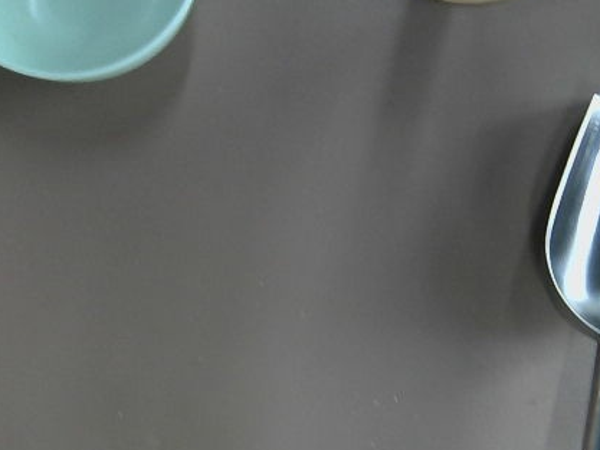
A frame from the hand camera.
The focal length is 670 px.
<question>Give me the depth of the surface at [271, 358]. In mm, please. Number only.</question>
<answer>375</answer>
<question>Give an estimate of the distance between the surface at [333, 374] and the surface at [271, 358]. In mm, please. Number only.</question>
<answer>36</answer>
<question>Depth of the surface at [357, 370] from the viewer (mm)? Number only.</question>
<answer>376</answer>
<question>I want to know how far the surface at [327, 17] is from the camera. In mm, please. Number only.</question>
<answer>389</answer>
